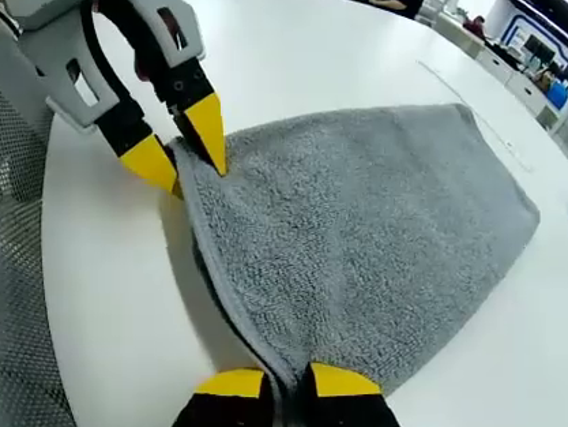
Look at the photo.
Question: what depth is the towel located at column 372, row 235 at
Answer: About 162 millimetres

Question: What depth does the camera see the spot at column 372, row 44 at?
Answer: About 435 millimetres

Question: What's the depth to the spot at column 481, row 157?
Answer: About 266 millimetres

